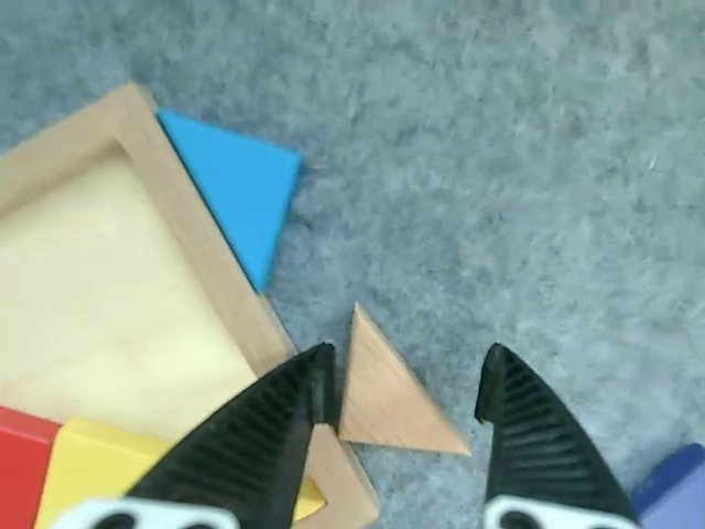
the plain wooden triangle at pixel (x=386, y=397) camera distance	12.6 cm
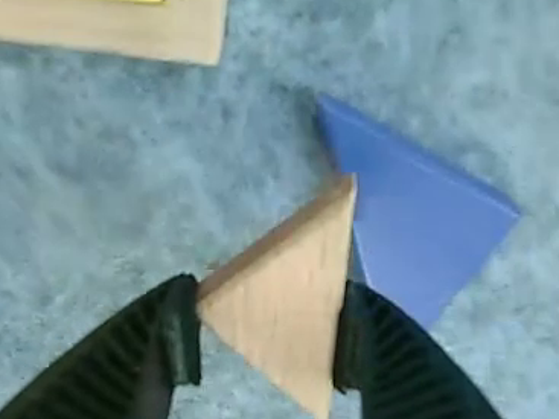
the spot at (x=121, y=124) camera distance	14.2 cm
